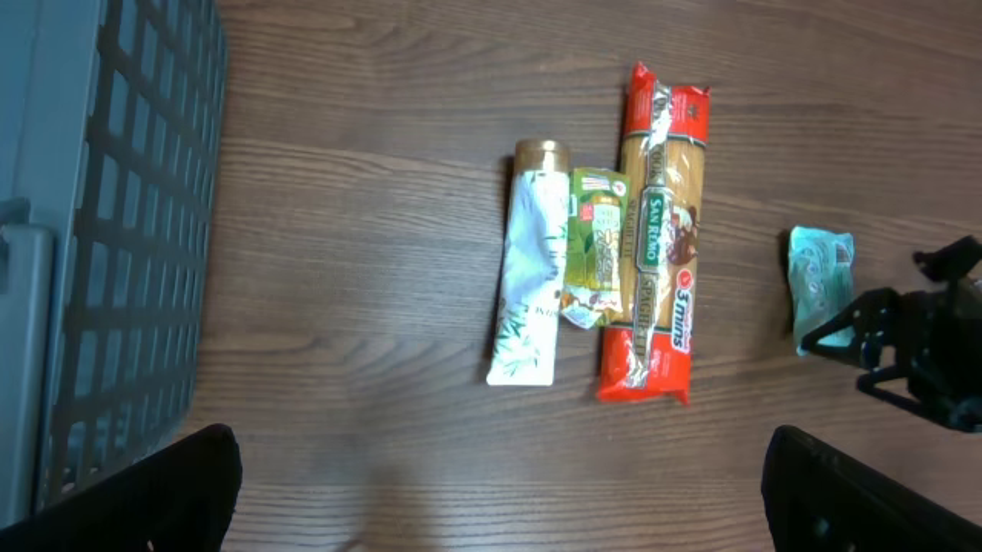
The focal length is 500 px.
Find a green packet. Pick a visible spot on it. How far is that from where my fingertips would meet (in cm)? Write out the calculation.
Where the fingertips would meet: pixel (487, 453), depth: about 9.5 cm
Green packet: pixel (591, 305), depth: about 42.7 cm
Forward = object depth - fingertip depth = 42.7 - 9.5 = 33.2 cm
Right of the fingertips: about 8.5 cm
Down from the fingertips: about -0.9 cm
Total distance = sqrt(forward^2 + right^2 + down^2) = sqrt(33.2^2 + 8.5^2 + (-0.9)^2) = 34.3 cm
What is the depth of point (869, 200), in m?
0.551
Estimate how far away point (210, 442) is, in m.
0.087
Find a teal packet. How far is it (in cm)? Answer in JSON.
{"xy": [820, 250], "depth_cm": 50.4}
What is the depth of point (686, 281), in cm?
45.4
